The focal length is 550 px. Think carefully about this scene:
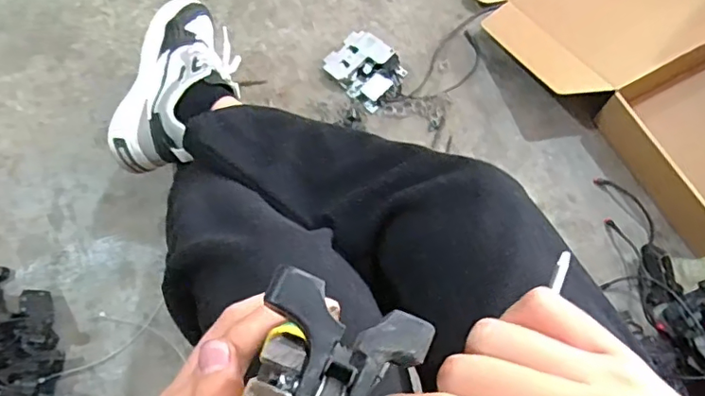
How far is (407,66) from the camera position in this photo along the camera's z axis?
35.43 inches

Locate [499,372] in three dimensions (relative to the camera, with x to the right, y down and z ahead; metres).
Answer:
(0.044, 0.053, 0.166)

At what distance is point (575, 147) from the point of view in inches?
34.50

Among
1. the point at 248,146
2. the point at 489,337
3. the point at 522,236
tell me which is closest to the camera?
the point at 489,337

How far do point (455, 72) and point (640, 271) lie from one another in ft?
1.357

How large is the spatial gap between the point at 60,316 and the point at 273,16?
22.41 inches

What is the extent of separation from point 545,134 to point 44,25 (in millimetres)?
851

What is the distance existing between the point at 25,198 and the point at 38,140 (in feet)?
0.319

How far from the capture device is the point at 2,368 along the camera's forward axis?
732 mm

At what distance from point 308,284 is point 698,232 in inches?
31.04

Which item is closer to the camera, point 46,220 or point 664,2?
point 46,220

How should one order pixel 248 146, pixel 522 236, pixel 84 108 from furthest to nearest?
pixel 84 108 → pixel 248 146 → pixel 522 236

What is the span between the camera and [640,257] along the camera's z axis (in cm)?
79.9

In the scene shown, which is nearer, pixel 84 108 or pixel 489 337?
pixel 489 337

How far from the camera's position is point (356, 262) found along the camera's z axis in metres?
0.427

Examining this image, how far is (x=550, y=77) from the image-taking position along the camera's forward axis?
85.3 cm

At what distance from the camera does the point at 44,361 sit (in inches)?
29.39

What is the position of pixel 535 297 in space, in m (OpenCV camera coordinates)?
(0.061, 0.033, 0.183)

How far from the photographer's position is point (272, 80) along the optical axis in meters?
0.902

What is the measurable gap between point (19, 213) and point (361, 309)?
0.713 m

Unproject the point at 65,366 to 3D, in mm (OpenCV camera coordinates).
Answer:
(-389, 228, 752)

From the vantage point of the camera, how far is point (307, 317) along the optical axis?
15.7cm
